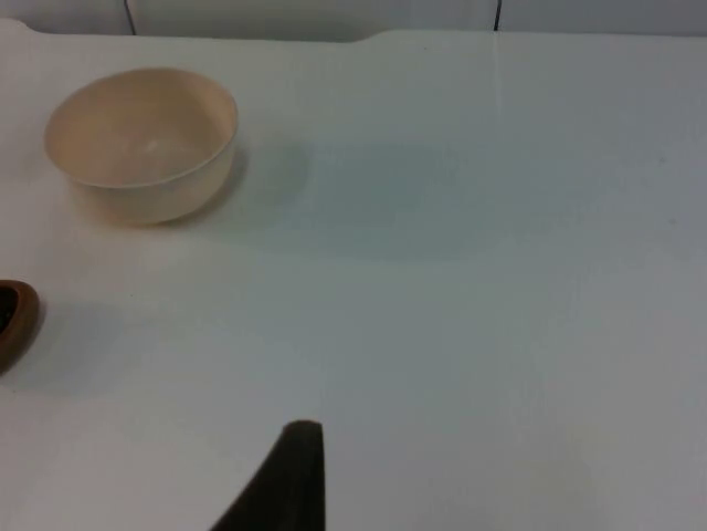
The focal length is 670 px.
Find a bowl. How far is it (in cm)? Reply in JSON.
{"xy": [144, 142], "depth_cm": 58.9}
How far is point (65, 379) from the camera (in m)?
0.452
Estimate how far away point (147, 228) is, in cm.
54.2
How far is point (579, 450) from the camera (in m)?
0.409
